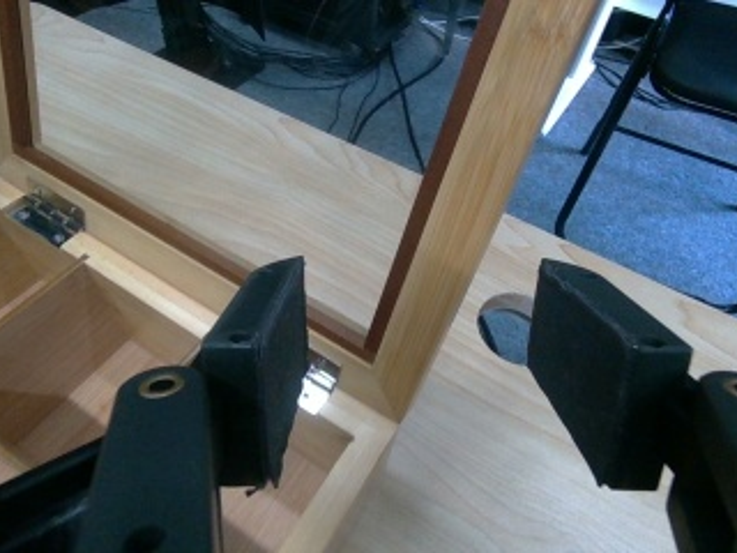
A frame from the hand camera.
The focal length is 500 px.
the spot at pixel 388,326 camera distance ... 167 mm.
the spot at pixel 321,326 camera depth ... 183 mm.
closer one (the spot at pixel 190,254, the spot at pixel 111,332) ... The spot at pixel 190,254.
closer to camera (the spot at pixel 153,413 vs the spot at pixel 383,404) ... The spot at pixel 153,413.
